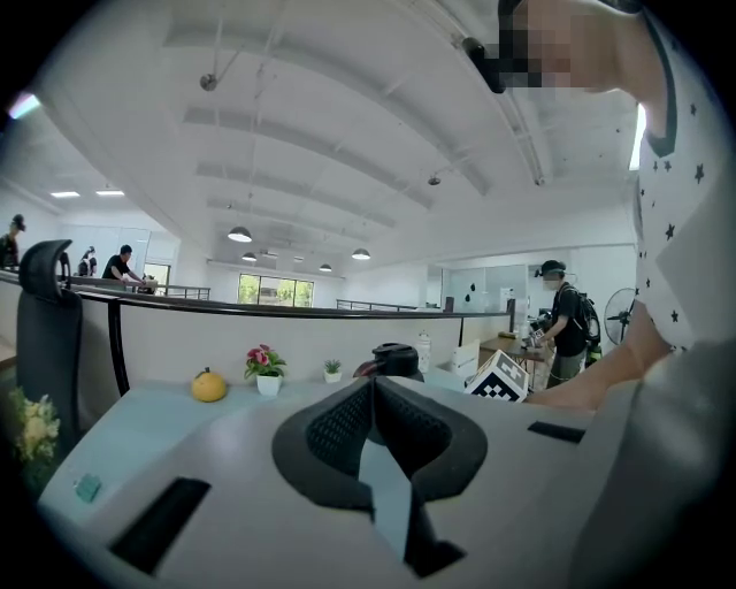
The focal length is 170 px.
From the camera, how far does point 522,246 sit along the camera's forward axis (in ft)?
8.915

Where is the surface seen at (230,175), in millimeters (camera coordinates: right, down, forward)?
(-2996, -2528, 2732)

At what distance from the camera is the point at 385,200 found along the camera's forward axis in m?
4.134

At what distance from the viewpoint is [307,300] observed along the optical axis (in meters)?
5.548

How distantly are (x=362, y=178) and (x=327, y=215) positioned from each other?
1.819 meters

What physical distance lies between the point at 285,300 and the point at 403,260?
151.06 inches

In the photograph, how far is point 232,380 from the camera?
0.438 meters

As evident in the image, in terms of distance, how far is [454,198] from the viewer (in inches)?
147.55

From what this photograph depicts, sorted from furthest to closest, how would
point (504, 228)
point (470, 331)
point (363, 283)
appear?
point (363, 283), point (504, 228), point (470, 331)

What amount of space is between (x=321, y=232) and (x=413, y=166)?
373.2 centimetres

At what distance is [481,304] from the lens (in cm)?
463.6

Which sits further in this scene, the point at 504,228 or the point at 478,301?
the point at 478,301

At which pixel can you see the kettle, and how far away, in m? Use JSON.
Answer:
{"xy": [391, 361], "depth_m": 0.337}

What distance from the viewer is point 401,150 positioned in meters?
2.567

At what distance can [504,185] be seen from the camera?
278.6 centimetres

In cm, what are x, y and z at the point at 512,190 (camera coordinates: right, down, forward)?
(305.9, -217.8, 276.6)

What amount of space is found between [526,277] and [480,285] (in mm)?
1334

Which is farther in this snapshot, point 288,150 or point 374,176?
point 374,176
